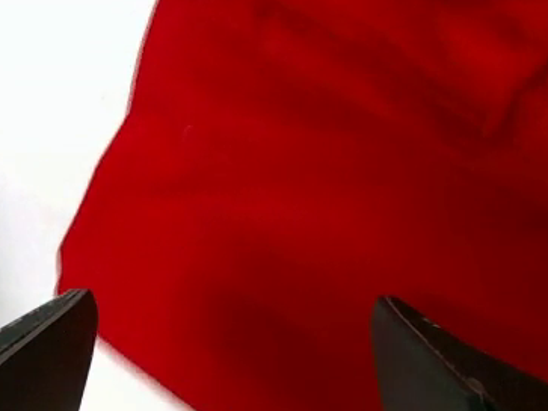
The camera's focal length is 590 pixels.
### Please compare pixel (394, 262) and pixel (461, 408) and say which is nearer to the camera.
Pixel (461, 408).

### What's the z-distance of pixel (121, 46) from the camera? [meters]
0.225m.

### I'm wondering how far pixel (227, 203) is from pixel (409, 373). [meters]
0.113m.

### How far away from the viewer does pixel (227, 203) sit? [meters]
0.212m.

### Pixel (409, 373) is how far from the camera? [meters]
0.113m.

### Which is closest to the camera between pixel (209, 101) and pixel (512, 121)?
Pixel (512, 121).

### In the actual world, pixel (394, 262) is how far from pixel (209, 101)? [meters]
0.083m.

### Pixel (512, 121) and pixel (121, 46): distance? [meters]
0.141m.

